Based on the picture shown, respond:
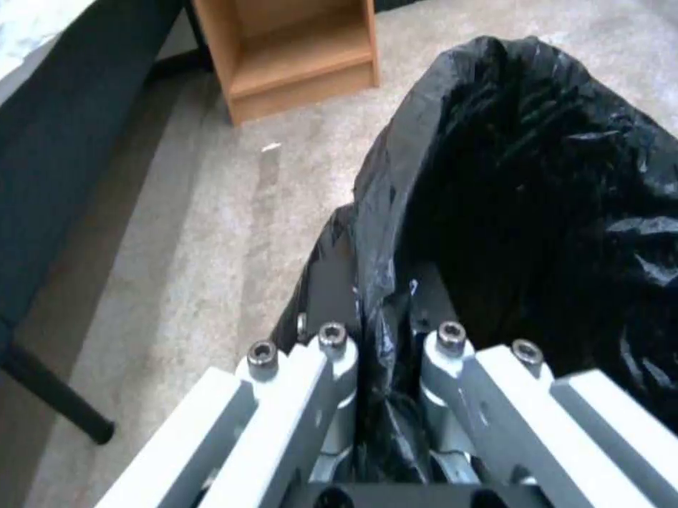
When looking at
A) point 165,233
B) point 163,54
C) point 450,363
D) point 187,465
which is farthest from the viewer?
point 163,54

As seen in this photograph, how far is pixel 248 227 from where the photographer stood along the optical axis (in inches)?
27.51

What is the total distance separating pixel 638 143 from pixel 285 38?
3.329 feet

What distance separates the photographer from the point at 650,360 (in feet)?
0.616

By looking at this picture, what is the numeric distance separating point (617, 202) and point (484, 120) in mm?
88

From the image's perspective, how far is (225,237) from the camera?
0.694 metres

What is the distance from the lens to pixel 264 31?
3.614 ft

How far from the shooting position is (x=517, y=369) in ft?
0.261

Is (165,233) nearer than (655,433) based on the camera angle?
No

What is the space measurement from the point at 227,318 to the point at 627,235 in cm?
53.1

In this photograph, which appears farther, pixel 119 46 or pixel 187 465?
pixel 119 46

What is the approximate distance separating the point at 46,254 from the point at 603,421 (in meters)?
0.558

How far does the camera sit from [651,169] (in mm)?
170

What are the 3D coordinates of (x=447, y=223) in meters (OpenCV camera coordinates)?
(0.055, -0.012, 0.178)

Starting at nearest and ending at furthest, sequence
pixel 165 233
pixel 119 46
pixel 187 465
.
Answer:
pixel 187 465, pixel 119 46, pixel 165 233

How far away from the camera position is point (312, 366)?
84mm

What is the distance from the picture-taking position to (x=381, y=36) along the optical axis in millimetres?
1078

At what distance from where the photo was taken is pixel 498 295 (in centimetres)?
21.2

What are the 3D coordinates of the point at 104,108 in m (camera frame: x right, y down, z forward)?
(-0.391, -0.182, 0.573)

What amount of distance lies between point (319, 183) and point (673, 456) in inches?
27.48

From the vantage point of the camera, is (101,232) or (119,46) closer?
(119,46)

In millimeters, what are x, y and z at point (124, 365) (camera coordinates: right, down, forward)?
(-350, 137, 562)

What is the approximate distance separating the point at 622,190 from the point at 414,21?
3.468 ft
